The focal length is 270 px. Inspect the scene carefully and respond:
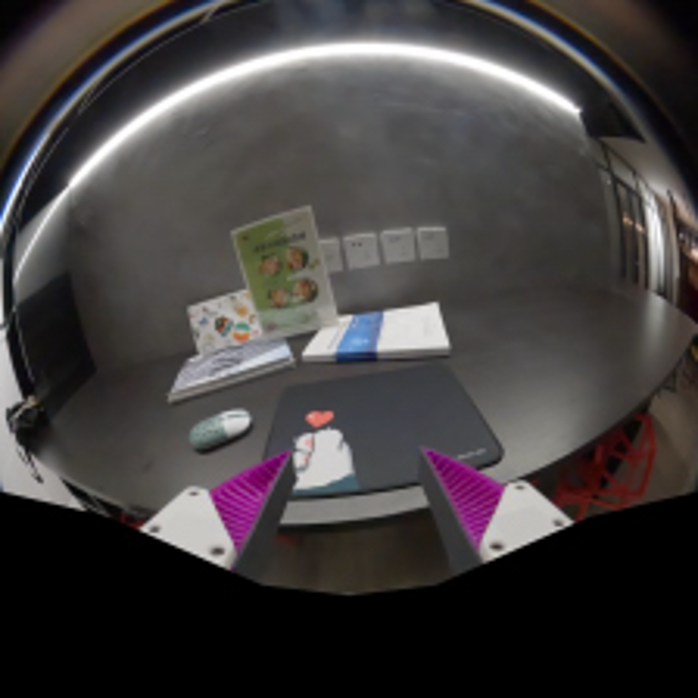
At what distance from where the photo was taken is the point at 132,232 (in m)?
0.613

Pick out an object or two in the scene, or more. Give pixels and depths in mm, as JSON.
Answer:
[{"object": "dark rectangular mat", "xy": [391, 415], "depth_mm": 370}]

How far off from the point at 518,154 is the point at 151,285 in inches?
51.17

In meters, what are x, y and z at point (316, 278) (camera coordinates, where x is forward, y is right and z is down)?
(0.658, -0.082, -0.171)

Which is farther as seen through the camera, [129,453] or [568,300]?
[568,300]

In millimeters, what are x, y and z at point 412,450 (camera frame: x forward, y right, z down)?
(302, 75, 121)

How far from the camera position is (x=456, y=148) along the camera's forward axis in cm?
59.5

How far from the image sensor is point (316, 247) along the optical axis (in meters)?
0.626

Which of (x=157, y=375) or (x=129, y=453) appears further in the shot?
(x=157, y=375)

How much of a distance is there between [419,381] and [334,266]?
427mm

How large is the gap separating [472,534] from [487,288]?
2.774 feet

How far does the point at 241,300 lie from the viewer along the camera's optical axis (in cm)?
72.5

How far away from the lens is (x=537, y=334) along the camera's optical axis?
0.516 metres

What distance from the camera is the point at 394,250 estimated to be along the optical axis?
712mm

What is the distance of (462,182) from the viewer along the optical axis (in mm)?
640

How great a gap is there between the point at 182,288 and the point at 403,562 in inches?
52.44

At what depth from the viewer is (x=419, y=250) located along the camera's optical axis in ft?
2.346

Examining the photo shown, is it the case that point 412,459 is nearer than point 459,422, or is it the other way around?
point 412,459
